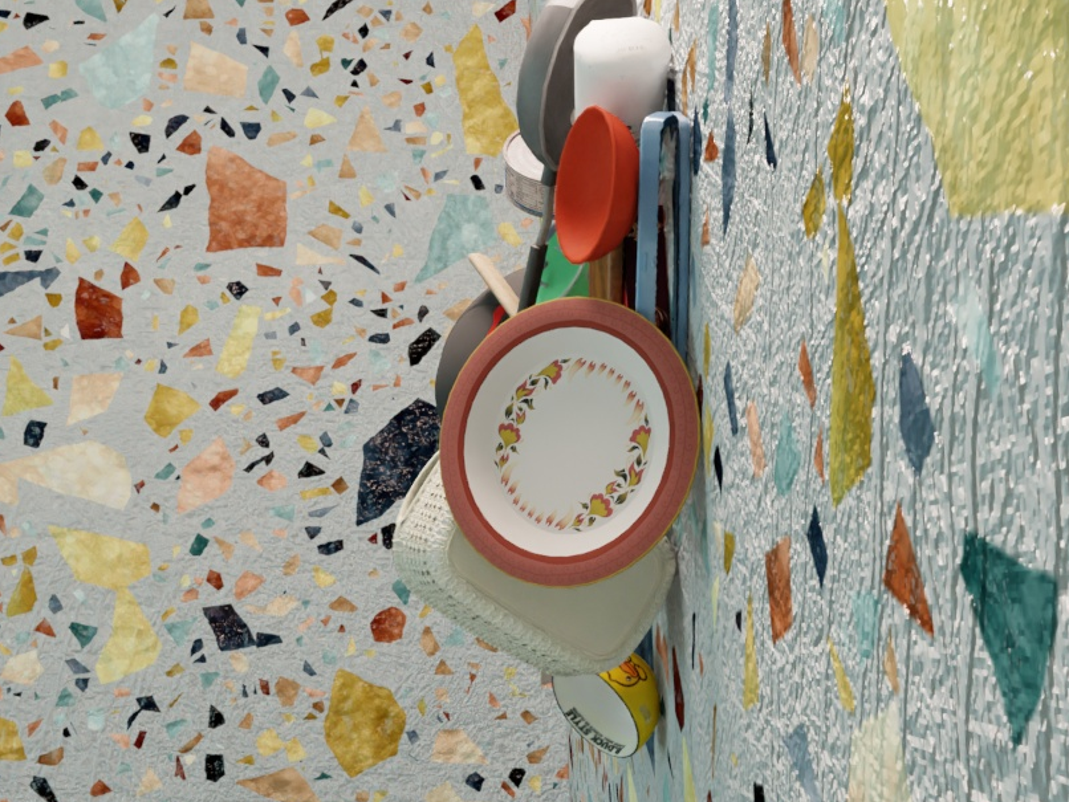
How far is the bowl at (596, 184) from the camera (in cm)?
95.4
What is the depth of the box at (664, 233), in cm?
94.6
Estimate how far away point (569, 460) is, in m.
0.948
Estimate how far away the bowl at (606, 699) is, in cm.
122.7
